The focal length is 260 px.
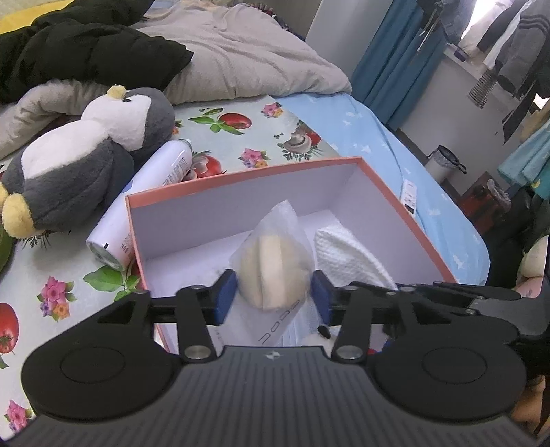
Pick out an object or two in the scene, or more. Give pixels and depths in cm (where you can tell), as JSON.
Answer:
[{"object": "black jacket", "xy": [79, 55]}, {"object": "grey duvet", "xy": [248, 52], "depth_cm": 60.2}, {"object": "white spray can", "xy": [117, 224], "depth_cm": 24.6}, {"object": "clear plastic bag", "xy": [272, 265]}]

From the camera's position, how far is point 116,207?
0.259 metres

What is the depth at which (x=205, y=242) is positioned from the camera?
1.055 ft

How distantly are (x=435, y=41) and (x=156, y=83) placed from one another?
6.616ft

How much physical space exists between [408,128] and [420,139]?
0.505 ft

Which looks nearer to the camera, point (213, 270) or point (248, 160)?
point (213, 270)

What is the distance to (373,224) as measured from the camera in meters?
0.351

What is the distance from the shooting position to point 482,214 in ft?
3.881

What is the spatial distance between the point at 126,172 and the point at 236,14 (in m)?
0.898

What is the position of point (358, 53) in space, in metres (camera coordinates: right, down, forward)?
(0.727, -1.408, 1.817)

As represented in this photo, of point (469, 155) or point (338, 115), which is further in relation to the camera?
point (469, 155)

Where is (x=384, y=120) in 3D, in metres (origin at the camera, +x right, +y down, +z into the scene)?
(0.962, -0.839, 2.010)

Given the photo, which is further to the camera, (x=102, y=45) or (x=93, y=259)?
(x=102, y=45)

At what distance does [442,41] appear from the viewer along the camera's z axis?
4.188 feet

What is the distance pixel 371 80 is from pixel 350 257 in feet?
7.604

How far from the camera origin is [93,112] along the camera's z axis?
0.884 ft

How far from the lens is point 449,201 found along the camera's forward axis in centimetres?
61.8

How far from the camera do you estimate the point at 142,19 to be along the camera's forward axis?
1.780 feet
